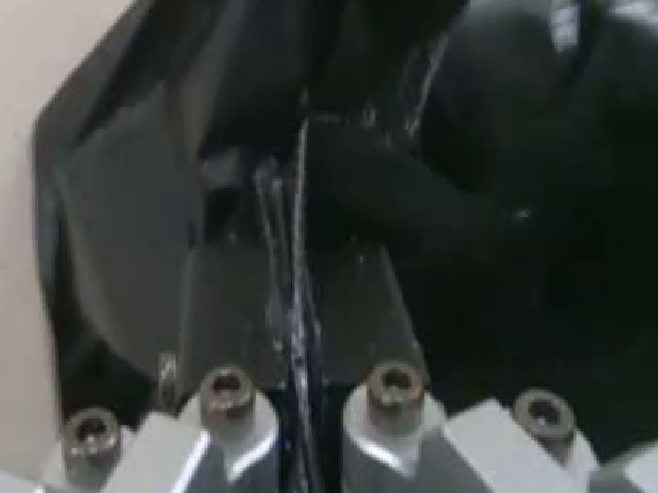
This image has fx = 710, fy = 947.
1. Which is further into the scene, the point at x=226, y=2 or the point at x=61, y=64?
The point at x=61, y=64 sits farther back.
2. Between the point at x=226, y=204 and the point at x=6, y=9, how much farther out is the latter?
I'd say 3.7 inches.
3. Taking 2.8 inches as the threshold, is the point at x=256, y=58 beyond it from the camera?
Yes.
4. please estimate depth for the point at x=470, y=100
6.4 inches or so.
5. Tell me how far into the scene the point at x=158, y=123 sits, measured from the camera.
Roughly 5.5 inches from the viewpoint.
